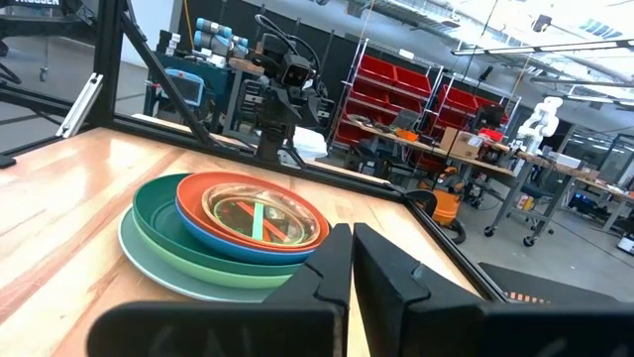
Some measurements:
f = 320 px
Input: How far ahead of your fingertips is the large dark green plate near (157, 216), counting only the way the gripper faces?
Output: It's 24.4 cm.
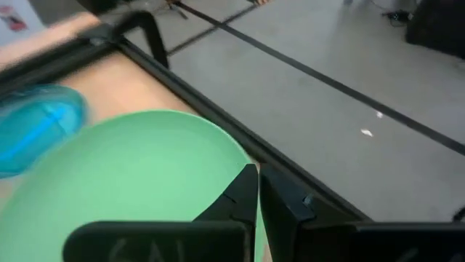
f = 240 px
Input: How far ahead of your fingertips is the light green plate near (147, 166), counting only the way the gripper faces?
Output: It's 14.8 cm.
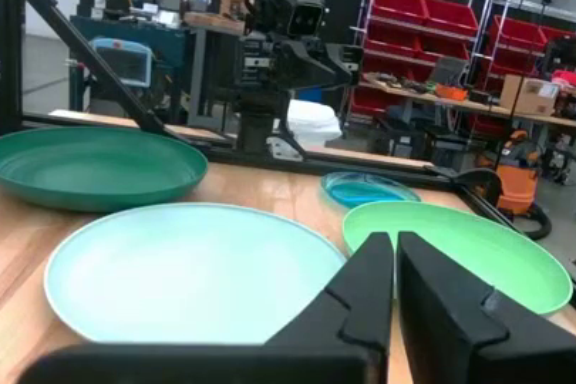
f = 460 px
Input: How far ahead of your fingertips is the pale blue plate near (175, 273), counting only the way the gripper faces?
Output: It's 25.6 cm.
